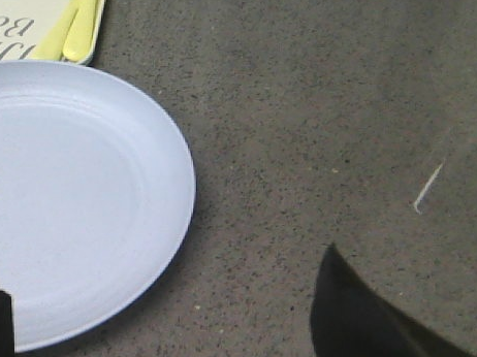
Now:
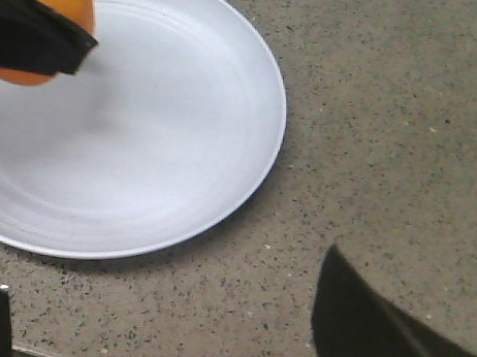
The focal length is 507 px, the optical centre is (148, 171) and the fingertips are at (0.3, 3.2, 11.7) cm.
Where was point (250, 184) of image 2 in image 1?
[171, 248]
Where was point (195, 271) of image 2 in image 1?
[130, 344]
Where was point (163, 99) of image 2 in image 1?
[82, 181]
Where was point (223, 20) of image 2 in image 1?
[127, 98]
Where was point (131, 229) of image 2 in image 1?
[63, 313]
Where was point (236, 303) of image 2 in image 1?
out of view
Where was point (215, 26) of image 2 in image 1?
[121, 105]
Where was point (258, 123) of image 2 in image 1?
[172, 190]
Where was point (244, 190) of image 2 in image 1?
[166, 254]
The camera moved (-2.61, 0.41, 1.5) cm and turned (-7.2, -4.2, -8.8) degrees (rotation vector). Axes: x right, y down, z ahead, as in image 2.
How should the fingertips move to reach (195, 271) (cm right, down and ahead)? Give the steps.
Match in image 1: (130, 344)
Lens distortion: small
With the camera's turn undone = (130, 344) rotated by (7.2, 4.2, 8.8) degrees = (146, 274)
Parallax in x = 146 - 195 = -49 px
Pixels from centre = 146 - 148 = -2 px
Depth = (focal length × move right - pixels from centre × move ahead) / parallax = (507 × (-2.61) - (-2) × 1.5) / (-49) = (-1323.27 - (-3)) / (-49) = -1320.27 / (-49) = 26.9 cm
Right of the camera = (x - centre x) × depth / focal length = (195 - 148) × 26.9 / 507 = 2.5 cm
Down from the camera = (y - centre y) × depth / focal length = (271 - 171) × 26.9 / 507 = 5.3 cm
From the fingertips = (right, down, depth) - fingertips = (2.5, 5.3, 26.9) - (0.3, 3.2, 11.7) = (2.2, 2.1, 15.2) cm
Is that point where the fingertips would close? no
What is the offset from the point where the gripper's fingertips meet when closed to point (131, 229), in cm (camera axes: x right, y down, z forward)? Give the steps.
Match in image 1: (63, 313)
Lens distortion: small
With the camera's turn undone = (63, 313) rotated by (7.2, 4.2, 8.8) degrees = (87, 234)
Parallax in x = 87 - 131 = -44 px
Pixels from centre = 87 - 148 = -61 px
Depth = (focal length × move right - pixels from centre × move ahead) / parallax = (507 × (-2.61) - (-61) × 1.5) / (-44) = (-1323.27 - (-91.5)) / (-44) = -1231.77 / (-44) = 28.0 cm
Right of the camera = (x - centre x) × depth / focal length = (131 - 148) × 28.0 / 507 = -0.9 cm
Down from the camera = (y - centre y) × depth / focal length = (229 - 171) × 28.0 / 507 = 3.2 cm
From the fingertips = (right, down, depth) - fingertips = (-0.9, 3.2, 28.0) - (0.3, 3.2, 11.7) = (-1.2, 0.0, 16.3) cm
Is that point where the fingertips would close? no
